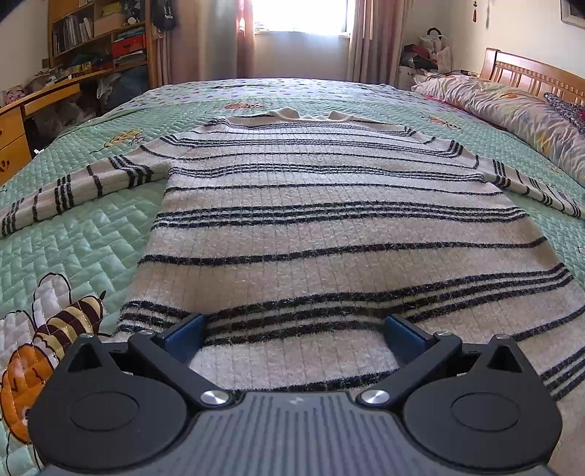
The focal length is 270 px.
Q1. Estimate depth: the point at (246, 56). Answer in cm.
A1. Approx. 177.8 centimetres

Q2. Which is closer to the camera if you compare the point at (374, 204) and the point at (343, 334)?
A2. The point at (343, 334)

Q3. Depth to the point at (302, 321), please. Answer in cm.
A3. Approx. 13.4 centimetres

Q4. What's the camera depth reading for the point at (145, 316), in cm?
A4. Approx. 12.7 centimetres

